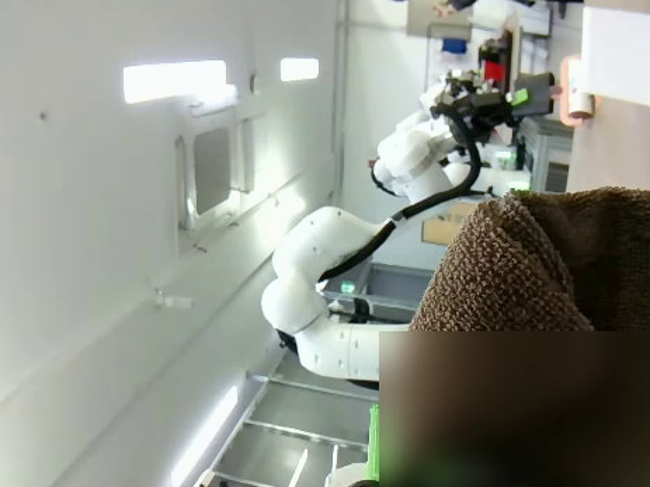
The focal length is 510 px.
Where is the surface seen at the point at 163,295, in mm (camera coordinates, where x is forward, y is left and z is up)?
(2705, 886, -278)

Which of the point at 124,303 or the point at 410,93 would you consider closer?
the point at 124,303

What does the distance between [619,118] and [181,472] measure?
3.294m

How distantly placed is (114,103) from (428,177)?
5.737ft

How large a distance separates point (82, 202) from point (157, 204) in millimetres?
622

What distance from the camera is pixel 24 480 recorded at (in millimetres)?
1754

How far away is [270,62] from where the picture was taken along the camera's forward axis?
12.704 ft

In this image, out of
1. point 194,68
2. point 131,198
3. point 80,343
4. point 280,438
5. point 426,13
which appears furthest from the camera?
point 426,13

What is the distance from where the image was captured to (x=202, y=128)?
120.10 inches

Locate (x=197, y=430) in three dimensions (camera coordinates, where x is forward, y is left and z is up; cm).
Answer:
(329.9, 88.2, -128.4)

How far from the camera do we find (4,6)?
146.0cm

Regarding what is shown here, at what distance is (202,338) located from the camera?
3295 mm

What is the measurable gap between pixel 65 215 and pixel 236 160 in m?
1.694

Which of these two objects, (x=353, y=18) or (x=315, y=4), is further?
(x=353, y=18)

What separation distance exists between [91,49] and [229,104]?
1390mm

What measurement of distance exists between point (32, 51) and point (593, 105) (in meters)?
1.853

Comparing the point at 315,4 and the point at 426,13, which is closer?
the point at 315,4

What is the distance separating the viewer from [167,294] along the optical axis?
9.162 feet

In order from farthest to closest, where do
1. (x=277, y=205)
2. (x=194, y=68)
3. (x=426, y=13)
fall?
(x=426, y=13) → (x=277, y=205) → (x=194, y=68)

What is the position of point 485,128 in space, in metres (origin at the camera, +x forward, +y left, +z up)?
(0.957, -0.313, 0.228)

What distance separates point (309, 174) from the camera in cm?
502.2

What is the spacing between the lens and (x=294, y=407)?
4064mm

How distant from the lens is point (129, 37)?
2.217 m
